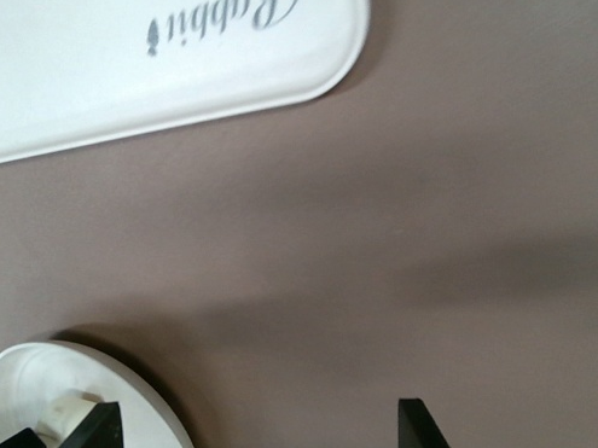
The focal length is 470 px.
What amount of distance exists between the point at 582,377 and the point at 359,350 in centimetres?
10.4

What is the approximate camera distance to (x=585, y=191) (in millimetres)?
191

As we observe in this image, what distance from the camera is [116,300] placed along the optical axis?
0.986 feet

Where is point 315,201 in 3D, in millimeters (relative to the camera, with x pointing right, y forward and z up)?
(8, 233, 11)

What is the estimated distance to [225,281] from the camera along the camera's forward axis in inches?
10.52

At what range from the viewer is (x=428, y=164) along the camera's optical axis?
0.210m

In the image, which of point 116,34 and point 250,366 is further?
point 250,366

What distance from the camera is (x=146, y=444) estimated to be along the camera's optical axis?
305 mm

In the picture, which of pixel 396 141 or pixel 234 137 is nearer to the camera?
pixel 396 141

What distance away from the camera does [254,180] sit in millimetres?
242

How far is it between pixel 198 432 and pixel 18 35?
0.266m

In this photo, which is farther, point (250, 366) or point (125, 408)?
point (125, 408)

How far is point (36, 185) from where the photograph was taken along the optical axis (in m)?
0.293

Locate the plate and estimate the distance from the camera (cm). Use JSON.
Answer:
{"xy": [36, 377], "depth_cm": 32.1}

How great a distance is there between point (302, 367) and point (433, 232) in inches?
4.32

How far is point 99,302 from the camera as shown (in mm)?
306

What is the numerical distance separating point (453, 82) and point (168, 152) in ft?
0.485

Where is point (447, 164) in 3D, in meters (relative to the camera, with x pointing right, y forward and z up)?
(0.065, 0.207, 0.026)
